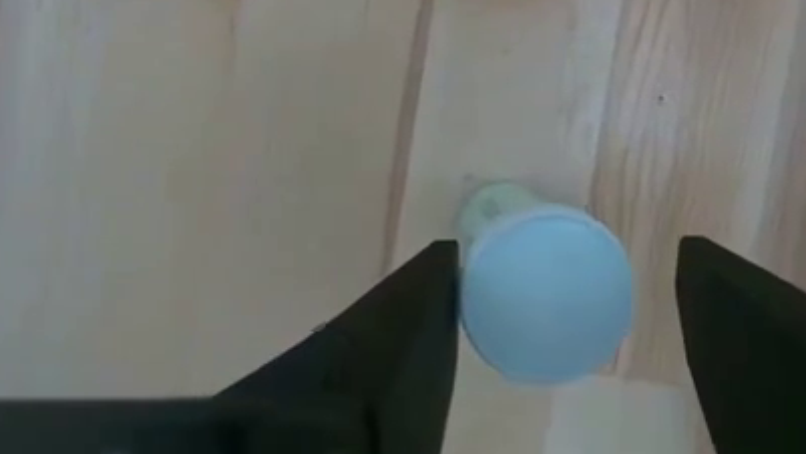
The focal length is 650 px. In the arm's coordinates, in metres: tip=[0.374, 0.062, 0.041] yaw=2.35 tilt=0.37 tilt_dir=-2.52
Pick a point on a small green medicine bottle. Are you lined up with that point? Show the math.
Small green medicine bottle: pixel (543, 288)
Where the gripper would land: (551, 259)
Offset right in the picture: about -0.003 m
Offset up in the picture: about -0.001 m
Picture right, in the arm's axes = (cos(yaw), sin(yaw)) = (cos(2.35), sin(2.35)) = (-0.703, 0.711)
Picture up, in the arm's axes = (-sin(yaw), cos(yaw)) = (-0.711, -0.703)
Move = offset right * picture right + offset up * picture up = -0.003 * (-0.703, 0.711) + (-0.001) * (-0.711, -0.703) = (0.003, -0.001) m
Target = tip + move = (0.374, 0.062) + (0.003, -0.001) = (0.377, 0.061) m
Distance to move = sqrt(0.003^2 + (-0.001)^2) = 0.003 m
Lined up (within 0.02 m)? 0.003 < 0.02, so yes
